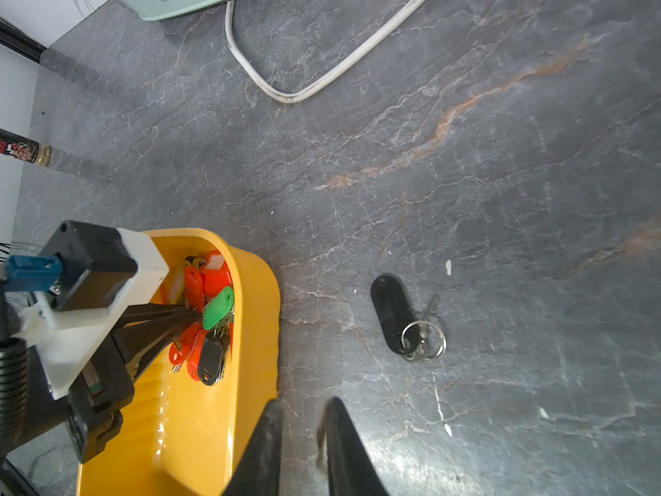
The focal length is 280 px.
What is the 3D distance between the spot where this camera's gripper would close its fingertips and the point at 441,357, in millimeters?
114

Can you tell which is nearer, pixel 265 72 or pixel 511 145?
pixel 511 145

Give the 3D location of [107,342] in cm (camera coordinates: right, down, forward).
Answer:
(-14.4, 5.6, 16.5)

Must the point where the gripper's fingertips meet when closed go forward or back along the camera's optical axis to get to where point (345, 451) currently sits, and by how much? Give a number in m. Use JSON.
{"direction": "back", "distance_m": 0.025}

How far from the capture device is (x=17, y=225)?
48.3 centimetres

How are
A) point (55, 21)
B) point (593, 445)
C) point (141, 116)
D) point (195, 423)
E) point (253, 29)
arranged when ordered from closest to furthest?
point (593, 445)
point (195, 423)
point (253, 29)
point (141, 116)
point (55, 21)

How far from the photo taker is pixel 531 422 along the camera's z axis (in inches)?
6.28

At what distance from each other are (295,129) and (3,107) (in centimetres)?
73.1

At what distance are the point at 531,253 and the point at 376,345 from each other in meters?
0.105

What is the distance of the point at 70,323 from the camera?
0.125 m

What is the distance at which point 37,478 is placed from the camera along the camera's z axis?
0.353m

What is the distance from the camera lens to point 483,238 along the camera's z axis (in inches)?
7.00

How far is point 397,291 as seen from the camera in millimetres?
190

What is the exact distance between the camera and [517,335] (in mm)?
166

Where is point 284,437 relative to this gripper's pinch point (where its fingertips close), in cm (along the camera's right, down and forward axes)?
(-2.8, 8.7, 11.9)

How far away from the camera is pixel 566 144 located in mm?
168

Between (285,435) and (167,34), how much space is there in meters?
0.449

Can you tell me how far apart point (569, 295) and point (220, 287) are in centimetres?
23.4

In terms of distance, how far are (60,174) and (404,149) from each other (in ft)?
1.829

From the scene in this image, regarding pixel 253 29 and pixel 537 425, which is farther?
pixel 253 29

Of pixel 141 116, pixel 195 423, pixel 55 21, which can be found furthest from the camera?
pixel 55 21

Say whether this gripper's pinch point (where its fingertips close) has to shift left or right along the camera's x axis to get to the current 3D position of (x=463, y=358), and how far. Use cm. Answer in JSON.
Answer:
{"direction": "right", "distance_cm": 8.7}

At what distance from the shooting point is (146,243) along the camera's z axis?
0.496 feet

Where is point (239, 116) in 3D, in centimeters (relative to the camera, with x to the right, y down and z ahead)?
(-9.3, -12.3, 27.1)

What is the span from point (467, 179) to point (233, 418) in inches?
7.75

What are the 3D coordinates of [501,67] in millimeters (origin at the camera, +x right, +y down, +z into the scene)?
(105, -105, 184)

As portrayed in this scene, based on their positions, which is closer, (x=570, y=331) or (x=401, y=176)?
(x=570, y=331)
